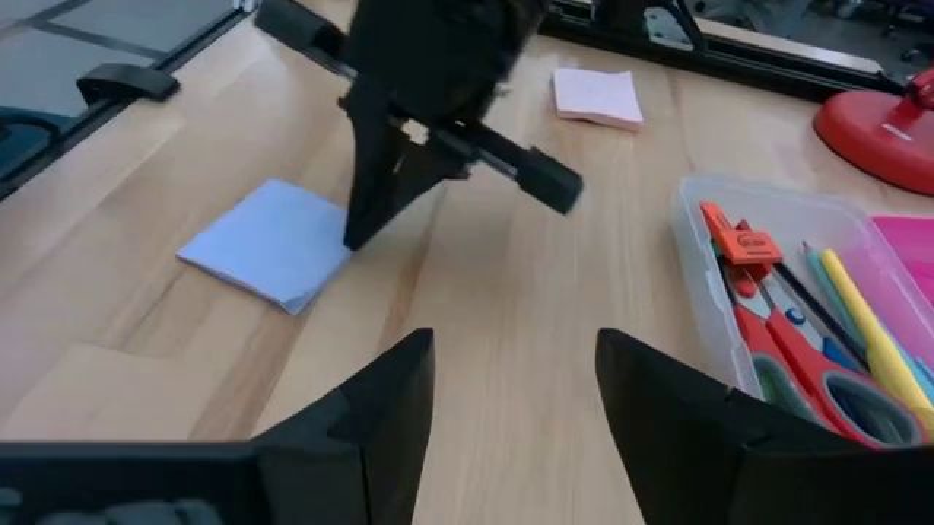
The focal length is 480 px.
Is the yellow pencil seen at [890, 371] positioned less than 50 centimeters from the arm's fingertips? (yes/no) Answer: yes
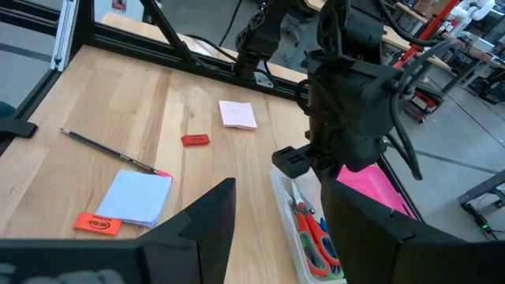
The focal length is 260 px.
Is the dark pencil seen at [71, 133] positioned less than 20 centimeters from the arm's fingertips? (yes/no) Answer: no
